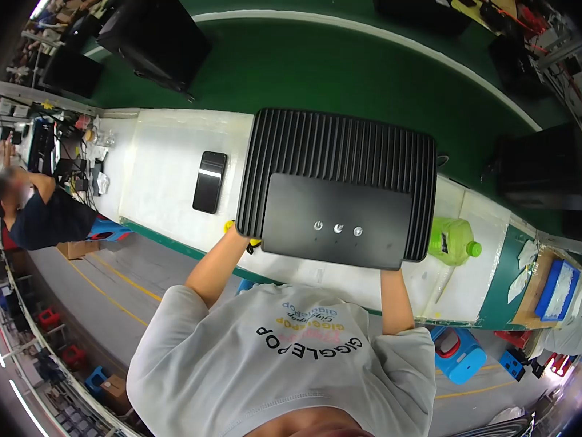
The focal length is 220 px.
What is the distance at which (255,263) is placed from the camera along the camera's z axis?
0.591 meters

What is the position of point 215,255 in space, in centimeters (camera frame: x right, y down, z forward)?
(-12.5, 6.1, 35.4)

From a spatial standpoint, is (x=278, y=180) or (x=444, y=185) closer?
(x=278, y=180)

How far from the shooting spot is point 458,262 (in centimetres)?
38.7

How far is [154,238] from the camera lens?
635 mm

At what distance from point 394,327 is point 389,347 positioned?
50mm

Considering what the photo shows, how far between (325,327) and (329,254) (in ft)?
0.508

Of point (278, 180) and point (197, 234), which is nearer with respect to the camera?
point (278, 180)

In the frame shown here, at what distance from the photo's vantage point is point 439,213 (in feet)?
1.641

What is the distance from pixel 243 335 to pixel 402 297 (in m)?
0.265

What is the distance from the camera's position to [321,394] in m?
0.163

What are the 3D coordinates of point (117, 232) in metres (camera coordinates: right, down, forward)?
(-1.439, 0.110, 1.433)

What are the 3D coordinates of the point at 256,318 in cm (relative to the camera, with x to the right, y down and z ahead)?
(-4.9, 14.2, 29.4)

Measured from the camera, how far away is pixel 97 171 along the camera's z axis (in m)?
0.640

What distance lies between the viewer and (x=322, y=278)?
57.1 cm

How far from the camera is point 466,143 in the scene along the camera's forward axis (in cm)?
56.9

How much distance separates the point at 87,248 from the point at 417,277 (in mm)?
2830

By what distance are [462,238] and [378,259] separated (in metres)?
0.350

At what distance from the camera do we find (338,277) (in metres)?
0.579

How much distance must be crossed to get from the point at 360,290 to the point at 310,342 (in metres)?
0.364
